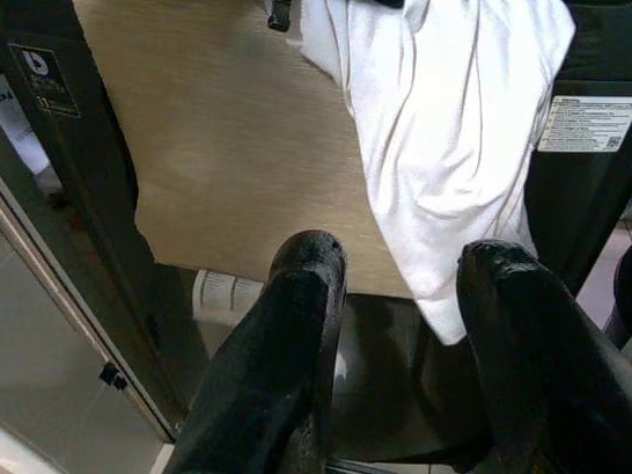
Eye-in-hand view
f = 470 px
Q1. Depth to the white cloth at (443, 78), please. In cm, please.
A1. 29.6 cm

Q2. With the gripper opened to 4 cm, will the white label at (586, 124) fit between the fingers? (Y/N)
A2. N

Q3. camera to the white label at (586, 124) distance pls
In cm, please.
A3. 33.3 cm

